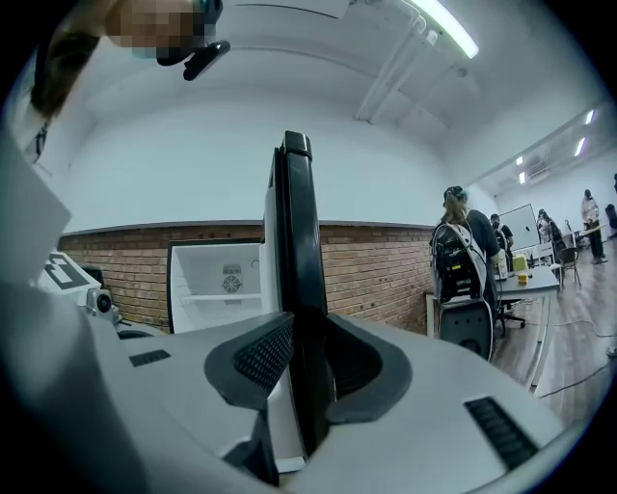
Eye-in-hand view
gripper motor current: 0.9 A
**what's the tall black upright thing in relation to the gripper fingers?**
Between the two fingers

**Calculate the distance from the brick wall at (376, 271) to pixel (420, 209).**
89.3 centimeters

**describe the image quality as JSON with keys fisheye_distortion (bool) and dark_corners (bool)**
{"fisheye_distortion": true, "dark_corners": true}

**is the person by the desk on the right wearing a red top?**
No, the top is dark

**How distant is pixel (347, 288) from pixel (389, 306)?**
46.9 centimeters

**Taking depth into account, what's the distance between pixel (190, 207) and pixel (264, 189)?**
50.5 centimeters

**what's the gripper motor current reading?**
0.9 A

